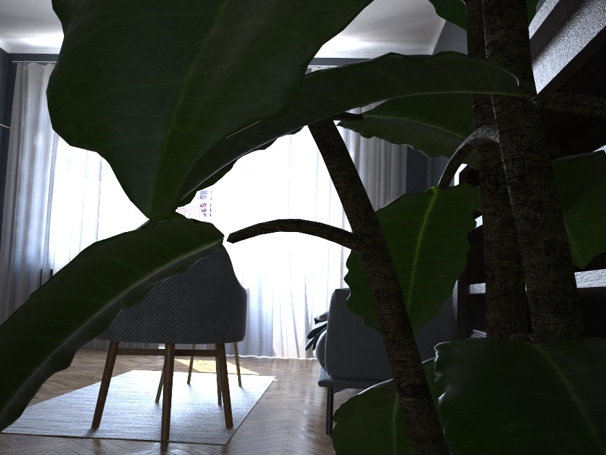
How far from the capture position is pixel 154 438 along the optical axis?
2.24 metres

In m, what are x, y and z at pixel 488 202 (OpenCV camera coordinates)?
(0.09, -0.01, 0.29)

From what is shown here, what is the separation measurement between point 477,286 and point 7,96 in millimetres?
5710

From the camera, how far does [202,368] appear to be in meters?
4.51

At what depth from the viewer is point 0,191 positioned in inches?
241

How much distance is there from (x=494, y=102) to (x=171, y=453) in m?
2.05

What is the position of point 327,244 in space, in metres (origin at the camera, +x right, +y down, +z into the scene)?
(0.23, 0.16, 5.72)

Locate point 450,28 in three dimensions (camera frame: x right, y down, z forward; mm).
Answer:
(1201, -1622, 5037)

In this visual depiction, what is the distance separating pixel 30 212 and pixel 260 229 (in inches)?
244

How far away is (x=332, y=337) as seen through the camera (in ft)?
8.12

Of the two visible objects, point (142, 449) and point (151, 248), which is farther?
point (142, 449)

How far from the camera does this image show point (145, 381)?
3.69 metres

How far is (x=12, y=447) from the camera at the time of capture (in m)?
2.04

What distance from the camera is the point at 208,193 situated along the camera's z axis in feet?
20.5

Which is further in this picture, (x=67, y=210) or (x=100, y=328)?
(x=67, y=210)

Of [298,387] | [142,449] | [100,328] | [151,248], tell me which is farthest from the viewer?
[298,387]

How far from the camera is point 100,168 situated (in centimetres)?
590

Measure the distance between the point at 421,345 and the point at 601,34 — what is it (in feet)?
4.93

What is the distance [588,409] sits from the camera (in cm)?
18

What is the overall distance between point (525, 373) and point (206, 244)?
0.17m

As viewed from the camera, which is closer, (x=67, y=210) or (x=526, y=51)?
(x=526, y=51)

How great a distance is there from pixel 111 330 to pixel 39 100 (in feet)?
14.8

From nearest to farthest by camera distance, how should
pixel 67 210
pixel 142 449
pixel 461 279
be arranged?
pixel 142 449, pixel 461 279, pixel 67 210
